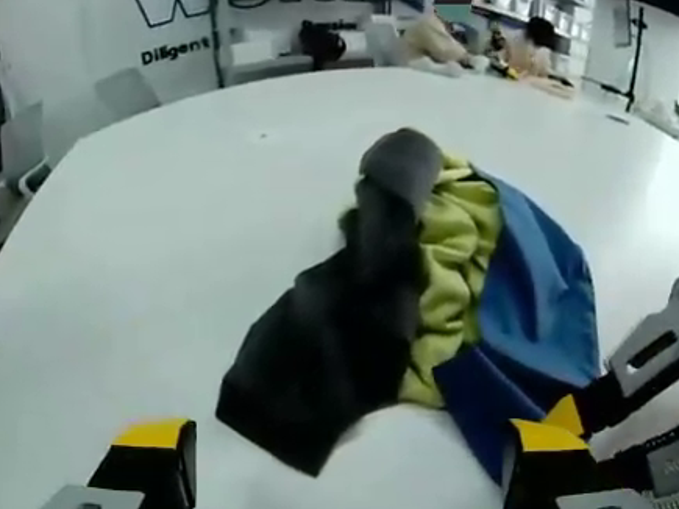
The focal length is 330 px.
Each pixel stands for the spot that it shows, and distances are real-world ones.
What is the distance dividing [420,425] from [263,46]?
2.206 m

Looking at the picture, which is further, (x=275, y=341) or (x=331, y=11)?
(x=331, y=11)

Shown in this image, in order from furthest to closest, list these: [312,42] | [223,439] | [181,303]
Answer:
[312,42] > [181,303] > [223,439]

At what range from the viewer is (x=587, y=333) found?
0.612ft

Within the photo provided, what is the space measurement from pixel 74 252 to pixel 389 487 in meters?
0.384

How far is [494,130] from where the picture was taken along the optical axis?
0.517 metres

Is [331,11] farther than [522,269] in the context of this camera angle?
Yes

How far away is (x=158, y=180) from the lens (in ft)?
1.310

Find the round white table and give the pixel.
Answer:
(158, 234)

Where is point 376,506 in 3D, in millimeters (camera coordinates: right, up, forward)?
(17, -118, 122)

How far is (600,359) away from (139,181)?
21.74 inches

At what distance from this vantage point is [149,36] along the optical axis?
1.740 meters

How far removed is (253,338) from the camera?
17.8 centimetres

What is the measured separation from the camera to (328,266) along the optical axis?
0.214 metres

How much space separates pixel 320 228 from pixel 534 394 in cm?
21.3

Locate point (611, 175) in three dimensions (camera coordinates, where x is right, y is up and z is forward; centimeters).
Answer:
(45.7, 14.6, 41.1)

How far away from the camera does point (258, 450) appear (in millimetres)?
146

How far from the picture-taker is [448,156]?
284 millimetres
